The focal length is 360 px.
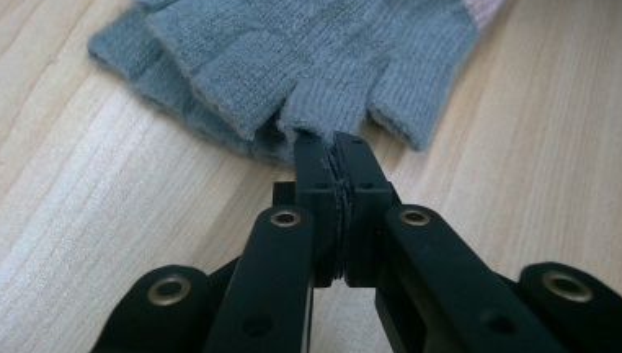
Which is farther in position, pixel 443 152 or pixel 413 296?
pixel 443 152

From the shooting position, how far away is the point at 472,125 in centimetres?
14.9

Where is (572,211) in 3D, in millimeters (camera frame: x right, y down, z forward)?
(105, 14, 144)

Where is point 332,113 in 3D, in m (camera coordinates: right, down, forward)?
(0.006, -0.019, 0.110)

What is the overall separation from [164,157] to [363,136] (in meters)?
0.073

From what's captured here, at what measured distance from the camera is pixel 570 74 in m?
0.169

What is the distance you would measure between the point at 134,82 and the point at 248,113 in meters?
0.051

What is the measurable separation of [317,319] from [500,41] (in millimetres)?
150

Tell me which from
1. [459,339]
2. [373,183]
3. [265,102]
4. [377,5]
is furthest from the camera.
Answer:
[377,5]

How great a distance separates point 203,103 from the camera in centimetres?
11.6

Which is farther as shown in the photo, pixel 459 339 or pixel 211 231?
pixel 211 231

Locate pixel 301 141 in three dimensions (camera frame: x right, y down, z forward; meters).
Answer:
(-0.003, -0.010, 0.102)

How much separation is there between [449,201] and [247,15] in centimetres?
9.9

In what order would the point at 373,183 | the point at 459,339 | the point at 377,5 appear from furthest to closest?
1. the point at 377,5
2. the point at 373,183
3. the point at 459,339

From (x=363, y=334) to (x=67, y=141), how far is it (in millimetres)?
117

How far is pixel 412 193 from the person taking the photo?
0.134 metres

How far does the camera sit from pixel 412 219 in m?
0.076

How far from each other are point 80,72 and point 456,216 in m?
0.148

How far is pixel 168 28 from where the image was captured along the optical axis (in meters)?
0.104

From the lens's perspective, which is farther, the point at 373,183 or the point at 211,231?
the point at 211,231

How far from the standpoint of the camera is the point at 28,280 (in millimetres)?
102

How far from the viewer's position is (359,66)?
12.3 cm

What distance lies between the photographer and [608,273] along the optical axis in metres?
0.138
